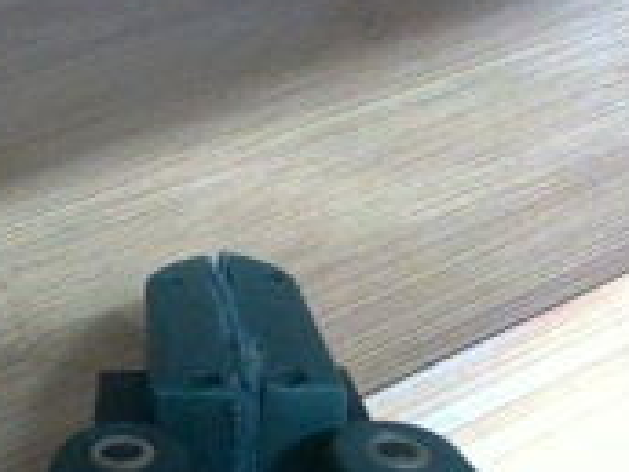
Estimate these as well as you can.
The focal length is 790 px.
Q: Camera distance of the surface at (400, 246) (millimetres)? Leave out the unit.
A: 130
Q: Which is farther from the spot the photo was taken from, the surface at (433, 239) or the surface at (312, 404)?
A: surface at (433, 239)
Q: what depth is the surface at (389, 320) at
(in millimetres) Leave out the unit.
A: 122
